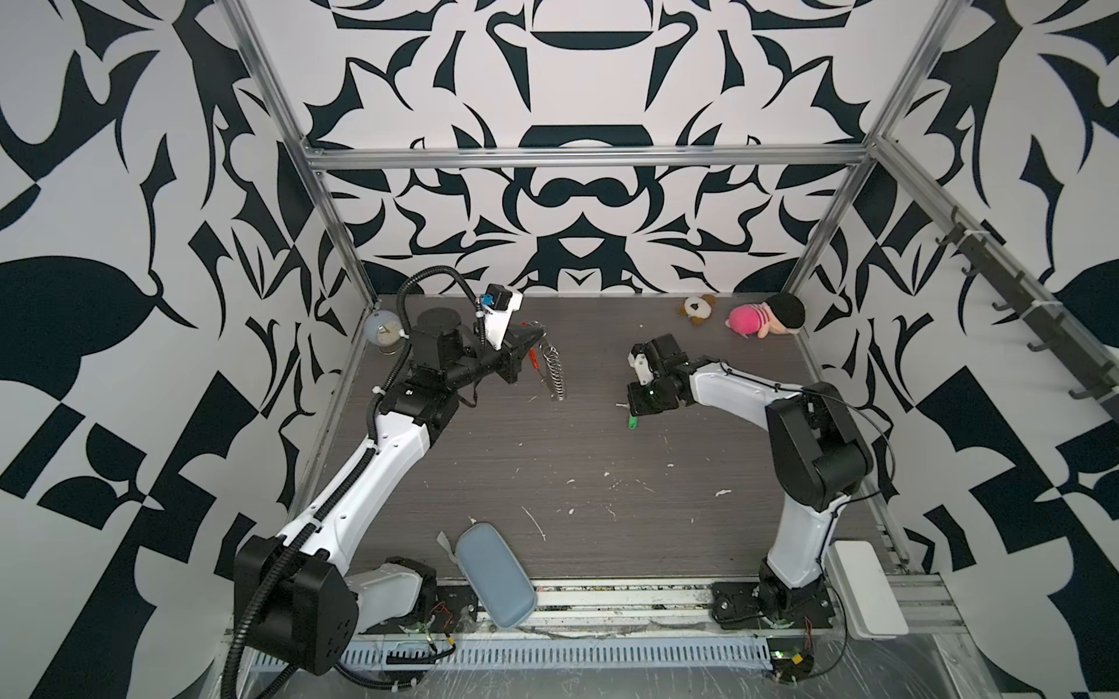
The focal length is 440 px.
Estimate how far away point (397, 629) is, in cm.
72.8
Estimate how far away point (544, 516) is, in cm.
85.8
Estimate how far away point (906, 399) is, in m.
0.862
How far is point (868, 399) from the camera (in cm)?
97.1
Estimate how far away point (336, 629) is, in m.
0.427
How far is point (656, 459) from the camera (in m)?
0.936
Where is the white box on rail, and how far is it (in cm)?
(870, 609), 70.6 cm
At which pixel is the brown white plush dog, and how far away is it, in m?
(697, 310), 1.183 m
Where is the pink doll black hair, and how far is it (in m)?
(782, 313), 1.120 m
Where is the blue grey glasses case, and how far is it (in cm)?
(487, 558), 78.1 cm
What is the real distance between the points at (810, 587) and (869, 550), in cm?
21.0
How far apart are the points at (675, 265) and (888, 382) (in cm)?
56.3
